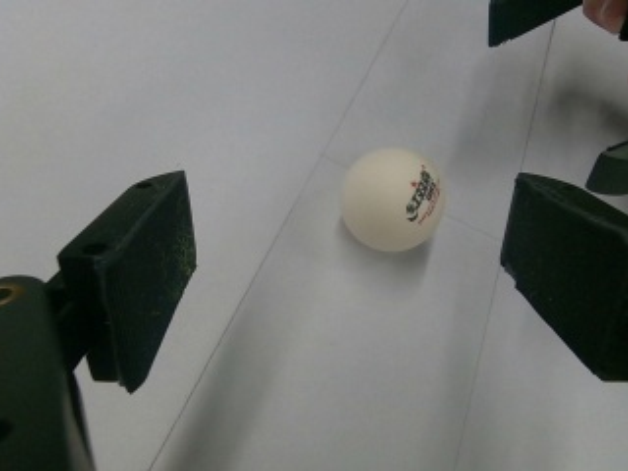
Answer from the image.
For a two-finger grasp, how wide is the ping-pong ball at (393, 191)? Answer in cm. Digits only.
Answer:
4
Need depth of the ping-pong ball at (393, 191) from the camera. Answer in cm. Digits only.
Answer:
15
